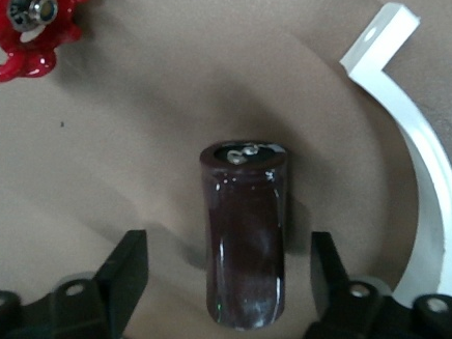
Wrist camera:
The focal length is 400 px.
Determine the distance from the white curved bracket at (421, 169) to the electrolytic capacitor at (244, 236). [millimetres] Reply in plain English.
The distance is about 64 mm.
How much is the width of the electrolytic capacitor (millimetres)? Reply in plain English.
The electrolytic capacitor: about 26 mm.
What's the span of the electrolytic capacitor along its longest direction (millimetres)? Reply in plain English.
Roughly 64 mm at its longest.
